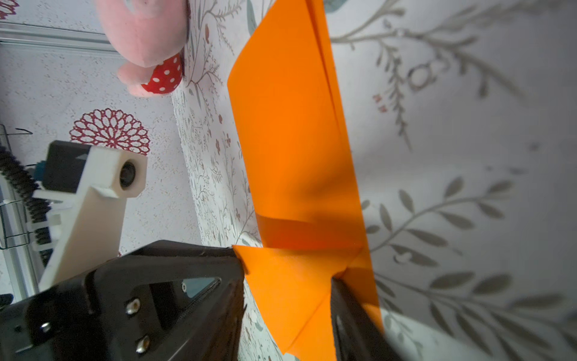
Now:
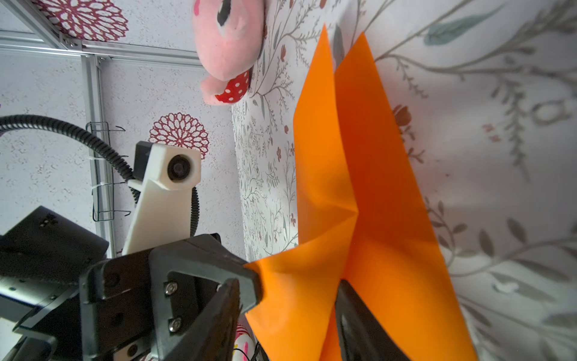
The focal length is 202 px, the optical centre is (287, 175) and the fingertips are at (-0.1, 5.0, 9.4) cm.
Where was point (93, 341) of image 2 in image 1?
out of view
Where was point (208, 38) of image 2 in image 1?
[114, 14]
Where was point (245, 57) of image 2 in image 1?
[168, 39]
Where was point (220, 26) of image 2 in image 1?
[126, 0]
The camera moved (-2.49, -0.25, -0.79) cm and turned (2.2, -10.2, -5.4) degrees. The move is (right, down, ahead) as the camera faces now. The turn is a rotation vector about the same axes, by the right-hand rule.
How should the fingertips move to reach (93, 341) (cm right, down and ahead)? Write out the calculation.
In image 1: out of view, so can't triangulate
Depth ≈ 11.5 cm
Right of the camera ≈ -11.0 cm
Down from the camera ≈ 8.9 cm
Offset = (right, down, depth) - fingertips = (-11.0, 8.9, 11.5) - (-0.1, 5.0, 9.4) = (-10.9, 3.9, 2.1) cm
Is that point where the fingertips would close? no
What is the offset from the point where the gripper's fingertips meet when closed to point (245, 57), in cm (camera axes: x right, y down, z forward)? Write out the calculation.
In image 1: (168, 39)
Lens distortion: small, but non-square pixels can throw off triangulation
Depth ≈ 26.2 cm
Right of the camera ≈ -5.4 cm
Down from the camera ≈ -14.3 cm
Offset = (right, down, depth) - fingertips = (-5.4, -14.3, 26.2) - (-0.1, 5.0, 9.4) = (-5.3, -19.3, 16.8) cm
Is that point where the fingertips would close? no
